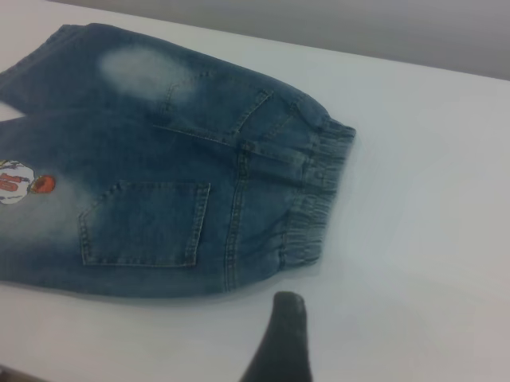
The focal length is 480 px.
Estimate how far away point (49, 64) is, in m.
0.70
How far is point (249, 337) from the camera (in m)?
0.47
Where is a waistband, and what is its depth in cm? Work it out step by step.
Pixel: (311, 215)
Edge pixels: (300, 191), (332, 201)
Apparent span = √((332 − 300)² + (201 − 191)²) = 34 px
Actual span ≈ 3.8 cm
Distance = focal length × actual span ÷ apparent span = 480 × 3.8 ÷ 34 = 53.6 cm
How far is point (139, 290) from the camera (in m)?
0.47
